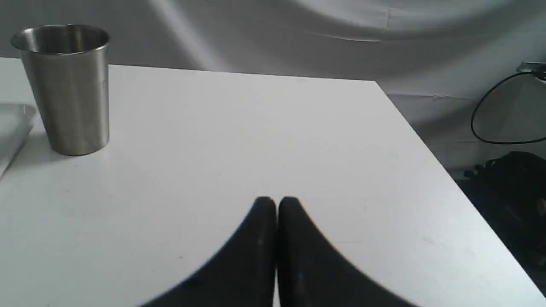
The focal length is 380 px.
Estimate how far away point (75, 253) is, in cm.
31.2
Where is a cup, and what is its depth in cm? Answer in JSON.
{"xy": [66, 87], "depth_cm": 37.4}
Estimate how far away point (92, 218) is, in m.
0.346
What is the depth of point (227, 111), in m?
0.556
